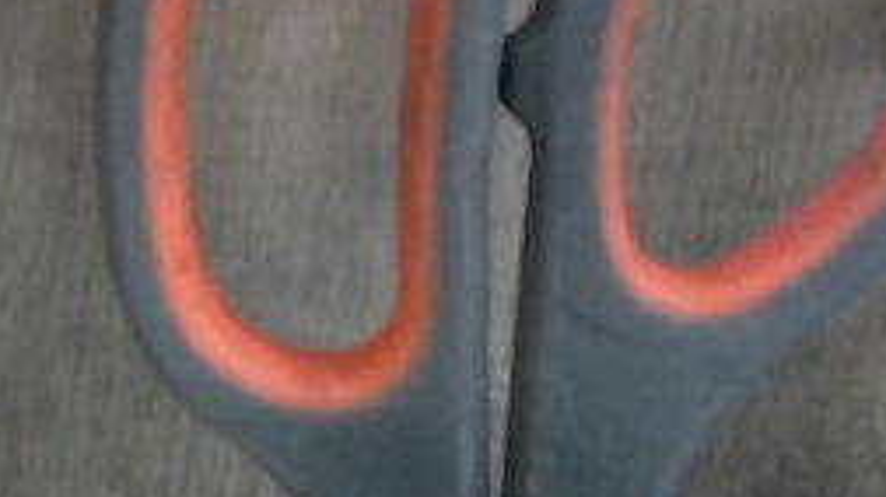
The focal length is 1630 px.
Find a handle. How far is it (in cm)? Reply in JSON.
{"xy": [372, 425], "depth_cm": 13.6}
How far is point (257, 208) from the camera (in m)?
0.194
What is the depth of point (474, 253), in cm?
13.6
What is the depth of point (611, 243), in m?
0.135
